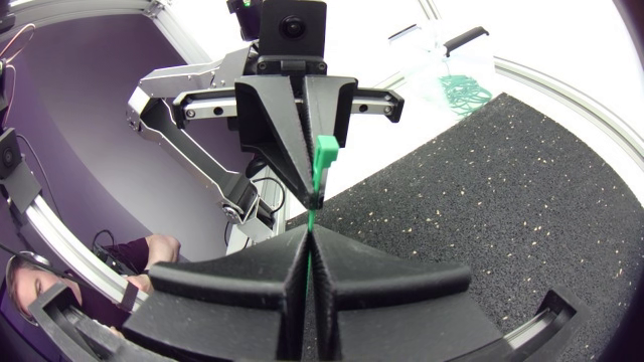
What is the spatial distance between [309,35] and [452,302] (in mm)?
162

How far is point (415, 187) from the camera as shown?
363 millimetres

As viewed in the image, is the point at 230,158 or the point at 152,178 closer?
the point at 152,178

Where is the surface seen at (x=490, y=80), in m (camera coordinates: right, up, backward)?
(0.381, 0.190, -0.352)

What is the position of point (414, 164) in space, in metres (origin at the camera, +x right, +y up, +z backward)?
(0.191, 0.010, -0.401)

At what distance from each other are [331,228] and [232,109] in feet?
1.071

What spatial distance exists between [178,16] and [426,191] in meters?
0.840

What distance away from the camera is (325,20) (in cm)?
13.3

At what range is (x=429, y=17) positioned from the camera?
57.0 centimetres

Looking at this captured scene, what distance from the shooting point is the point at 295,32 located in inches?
5.40

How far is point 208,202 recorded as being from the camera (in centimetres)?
166.7

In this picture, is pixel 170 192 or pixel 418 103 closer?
pixel 418 103

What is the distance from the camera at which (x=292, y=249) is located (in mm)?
69

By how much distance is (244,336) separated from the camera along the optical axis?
0.033 metres

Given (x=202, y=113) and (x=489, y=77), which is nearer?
(x=202, y=113)

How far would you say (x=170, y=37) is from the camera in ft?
1.802

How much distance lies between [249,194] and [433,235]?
0.339m

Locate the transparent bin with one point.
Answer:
[423, 50]
